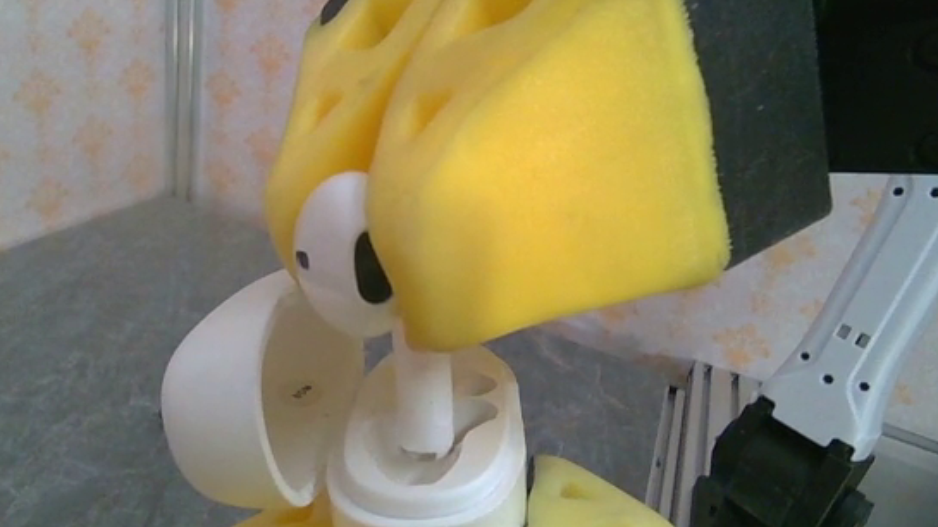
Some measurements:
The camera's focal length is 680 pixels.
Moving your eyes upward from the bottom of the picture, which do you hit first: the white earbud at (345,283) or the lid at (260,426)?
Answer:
The lid.
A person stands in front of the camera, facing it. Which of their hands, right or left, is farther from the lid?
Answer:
Left.
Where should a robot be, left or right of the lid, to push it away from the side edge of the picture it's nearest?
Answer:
Left.
